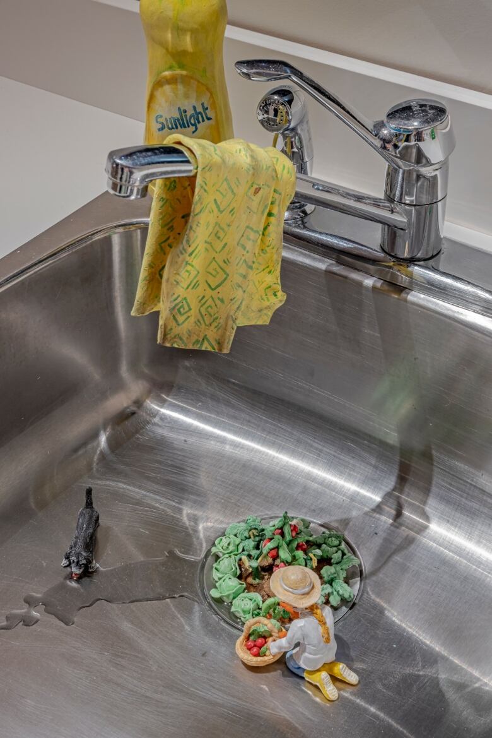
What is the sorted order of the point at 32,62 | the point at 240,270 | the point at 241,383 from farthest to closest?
the point at 32,62 > the point at 241,383 > the point at 240,270

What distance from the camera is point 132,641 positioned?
69 centimetres

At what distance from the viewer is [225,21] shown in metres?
0.69

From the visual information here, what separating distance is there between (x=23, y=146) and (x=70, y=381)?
0.99ft

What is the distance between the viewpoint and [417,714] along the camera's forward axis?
62 cm

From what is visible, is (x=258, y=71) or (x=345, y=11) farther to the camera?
(x=345, y=11)

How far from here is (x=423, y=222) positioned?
0.71m

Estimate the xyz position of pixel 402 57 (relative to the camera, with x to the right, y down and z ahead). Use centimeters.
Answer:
(15, -29, 78)

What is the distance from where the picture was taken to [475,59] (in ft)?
2.42

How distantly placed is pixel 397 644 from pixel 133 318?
0.42m

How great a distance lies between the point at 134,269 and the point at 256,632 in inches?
14.9

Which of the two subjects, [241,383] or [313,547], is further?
[241,383]

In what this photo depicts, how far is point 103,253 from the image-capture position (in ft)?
2.72

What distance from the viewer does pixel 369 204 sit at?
0.69 metres

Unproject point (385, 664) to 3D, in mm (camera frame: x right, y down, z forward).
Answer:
(111, 235, 662)

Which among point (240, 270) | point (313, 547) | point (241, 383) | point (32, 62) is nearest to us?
point (240, 270)

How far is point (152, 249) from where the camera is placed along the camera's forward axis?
0.60m

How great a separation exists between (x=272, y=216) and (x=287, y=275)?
17 centimetres

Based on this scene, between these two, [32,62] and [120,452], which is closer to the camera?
[120,452]

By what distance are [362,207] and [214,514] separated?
1.04ft

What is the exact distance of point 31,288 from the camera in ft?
2.54

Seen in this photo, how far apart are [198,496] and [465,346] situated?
11.4 inches

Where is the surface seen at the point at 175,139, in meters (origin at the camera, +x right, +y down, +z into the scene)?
(-0.05, -0.15, 0.55)
